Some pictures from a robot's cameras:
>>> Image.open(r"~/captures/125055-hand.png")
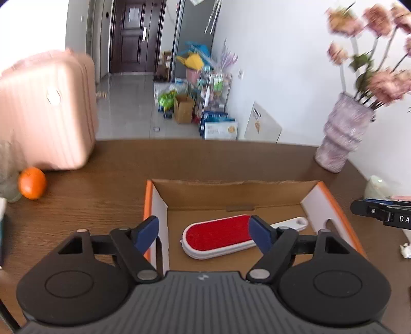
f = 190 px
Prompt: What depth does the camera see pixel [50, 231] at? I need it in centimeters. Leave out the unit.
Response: 23.5

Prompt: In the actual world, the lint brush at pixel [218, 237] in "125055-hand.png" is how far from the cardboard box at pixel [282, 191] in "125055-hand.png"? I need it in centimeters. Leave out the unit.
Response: 16.2

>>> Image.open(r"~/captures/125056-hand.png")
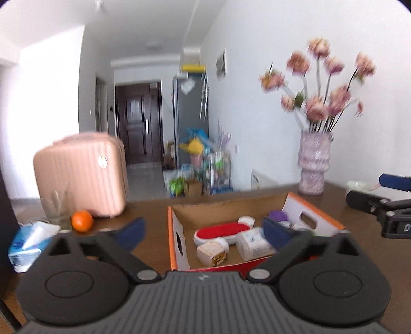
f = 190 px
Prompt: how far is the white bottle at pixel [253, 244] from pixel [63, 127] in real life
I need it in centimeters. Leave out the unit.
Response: 284.9

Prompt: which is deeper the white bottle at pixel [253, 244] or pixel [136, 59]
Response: pixel [136, 59]

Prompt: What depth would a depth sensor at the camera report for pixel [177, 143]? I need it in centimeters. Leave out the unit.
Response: 302.9

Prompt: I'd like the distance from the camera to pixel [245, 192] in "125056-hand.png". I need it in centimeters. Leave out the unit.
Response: 71.2

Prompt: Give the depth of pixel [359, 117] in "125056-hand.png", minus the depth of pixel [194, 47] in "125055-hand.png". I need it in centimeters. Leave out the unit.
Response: -143.9

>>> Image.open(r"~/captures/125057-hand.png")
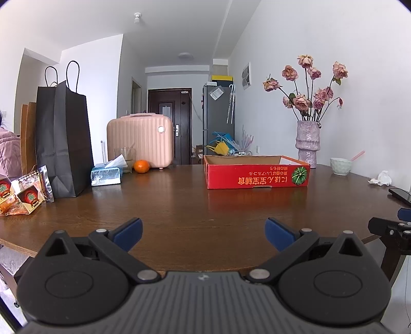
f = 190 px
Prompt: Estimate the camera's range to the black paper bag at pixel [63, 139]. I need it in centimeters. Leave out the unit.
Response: 40.6

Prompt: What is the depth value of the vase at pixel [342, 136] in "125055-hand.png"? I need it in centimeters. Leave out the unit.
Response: 44.4

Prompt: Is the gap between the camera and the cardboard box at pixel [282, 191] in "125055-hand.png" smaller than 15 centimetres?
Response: Nope.

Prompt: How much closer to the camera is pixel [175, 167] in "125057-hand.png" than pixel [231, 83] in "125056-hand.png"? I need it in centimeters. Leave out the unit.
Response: 109.5

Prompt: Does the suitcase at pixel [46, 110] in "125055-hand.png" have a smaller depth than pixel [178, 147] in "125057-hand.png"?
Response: Yep.

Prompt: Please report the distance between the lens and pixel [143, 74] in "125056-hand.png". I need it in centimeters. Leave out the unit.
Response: 410.3

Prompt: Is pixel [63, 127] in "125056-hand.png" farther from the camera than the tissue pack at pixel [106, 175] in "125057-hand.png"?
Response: Yep.

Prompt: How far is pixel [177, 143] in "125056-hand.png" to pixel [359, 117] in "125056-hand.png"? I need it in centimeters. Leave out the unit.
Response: 268.9

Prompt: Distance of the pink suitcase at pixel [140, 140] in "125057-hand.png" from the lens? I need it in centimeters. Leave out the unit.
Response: 79.3

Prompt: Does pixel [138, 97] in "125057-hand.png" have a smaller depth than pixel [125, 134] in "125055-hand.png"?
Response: Nope.

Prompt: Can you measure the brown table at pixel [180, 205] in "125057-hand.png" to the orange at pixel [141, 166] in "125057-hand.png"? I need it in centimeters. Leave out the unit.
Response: 39.2

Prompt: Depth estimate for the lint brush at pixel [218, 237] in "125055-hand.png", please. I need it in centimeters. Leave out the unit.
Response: 26.5

